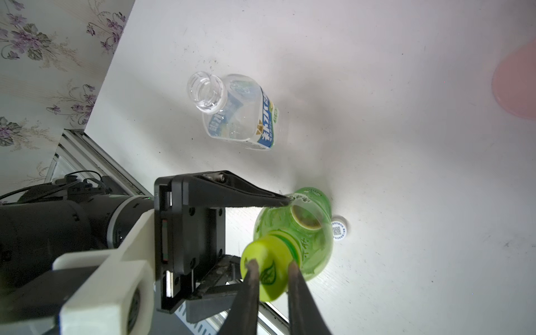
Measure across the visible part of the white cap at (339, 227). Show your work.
True size ≈ 3.0 cm
Edges: (338, 219), (341, 239)
Size in the image = √((341 − 338)² + (239 − 219)²) = 20 px
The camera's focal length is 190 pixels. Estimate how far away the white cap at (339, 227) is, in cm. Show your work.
Depth = focal length × true size / size in the image = 190 × 3.0 / 20 = 28.5 cm
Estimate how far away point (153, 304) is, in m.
0.10
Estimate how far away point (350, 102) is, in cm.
30.1
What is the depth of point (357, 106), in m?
0.30
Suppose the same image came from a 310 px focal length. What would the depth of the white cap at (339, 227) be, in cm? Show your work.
Depth = focal length × true size / size in the image = 310 × 3.0 / 20 = 46.5 cm
